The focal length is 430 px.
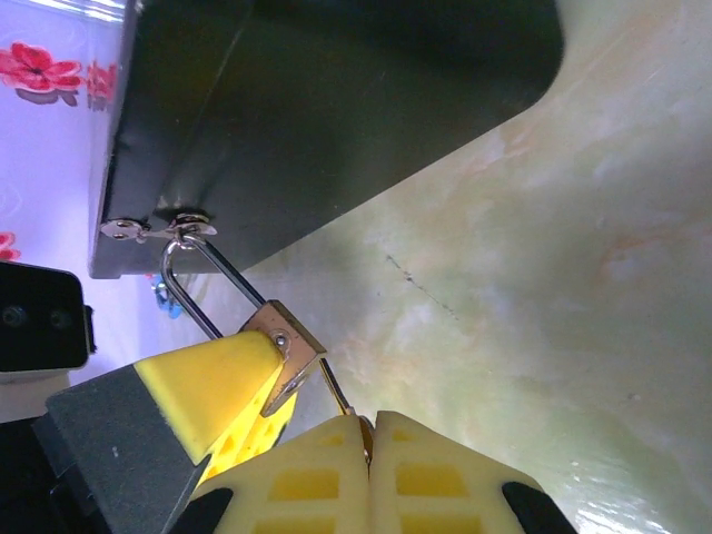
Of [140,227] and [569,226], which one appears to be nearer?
[569,226]

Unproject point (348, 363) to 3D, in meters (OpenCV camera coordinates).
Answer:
(-0.004, 0.038, 0.174)

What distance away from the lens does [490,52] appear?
0.273 ft

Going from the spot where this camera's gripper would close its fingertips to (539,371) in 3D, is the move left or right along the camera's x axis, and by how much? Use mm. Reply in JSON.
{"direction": "right", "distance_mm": 41}

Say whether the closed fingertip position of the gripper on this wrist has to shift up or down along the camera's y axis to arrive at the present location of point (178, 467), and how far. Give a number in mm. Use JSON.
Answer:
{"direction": "down", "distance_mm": 18}

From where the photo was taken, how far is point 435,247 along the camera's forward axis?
5.18 inches

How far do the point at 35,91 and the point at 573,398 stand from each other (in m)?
0.79

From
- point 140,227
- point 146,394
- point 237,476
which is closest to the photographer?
point 237,476

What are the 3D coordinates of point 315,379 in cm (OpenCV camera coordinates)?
(-2.0, 5.1, 19.8)

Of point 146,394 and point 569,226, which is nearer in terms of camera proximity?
point 569,226

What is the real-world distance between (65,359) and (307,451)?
0.472 feet

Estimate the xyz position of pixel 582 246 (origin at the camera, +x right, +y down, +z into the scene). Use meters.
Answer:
(0.048, -0.005, 0.093)

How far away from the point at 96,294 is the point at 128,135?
0.64 m

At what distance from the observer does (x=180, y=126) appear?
89 millimetres

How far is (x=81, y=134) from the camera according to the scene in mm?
642

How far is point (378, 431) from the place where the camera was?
0.08 metres

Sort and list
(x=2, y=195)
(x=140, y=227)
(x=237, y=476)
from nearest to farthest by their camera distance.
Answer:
(x=237, y=476), (x=140, y=227), (x=2, y=195)

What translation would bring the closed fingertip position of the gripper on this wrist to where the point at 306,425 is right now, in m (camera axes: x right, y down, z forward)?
(-0.027, 0.039, 0.113)

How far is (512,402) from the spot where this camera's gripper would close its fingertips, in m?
0.04

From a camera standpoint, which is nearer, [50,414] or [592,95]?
[592,95]

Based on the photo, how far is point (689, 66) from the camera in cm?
7.7

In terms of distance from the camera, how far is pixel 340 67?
0.08 meters

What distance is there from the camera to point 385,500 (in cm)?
6.0

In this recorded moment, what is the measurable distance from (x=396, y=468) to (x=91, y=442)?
10.1 centimetres

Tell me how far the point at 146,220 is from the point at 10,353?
0.07 meters

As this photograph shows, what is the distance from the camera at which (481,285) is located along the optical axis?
117 millimetres

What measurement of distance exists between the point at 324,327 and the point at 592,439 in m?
0.12
